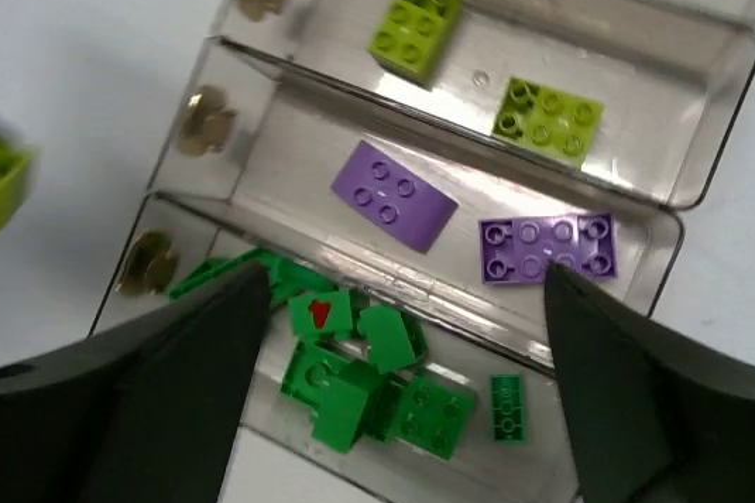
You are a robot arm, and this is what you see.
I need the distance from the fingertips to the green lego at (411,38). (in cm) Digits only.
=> 17.1
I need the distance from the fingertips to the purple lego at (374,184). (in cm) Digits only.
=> 13.8
